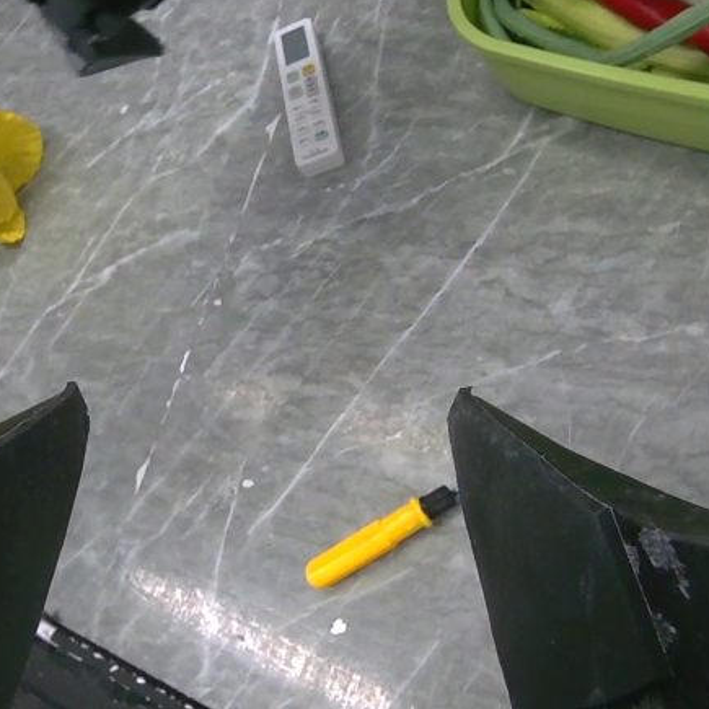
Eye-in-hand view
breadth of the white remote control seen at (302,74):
0.037 meters
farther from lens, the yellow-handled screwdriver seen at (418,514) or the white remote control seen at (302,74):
The white remote control
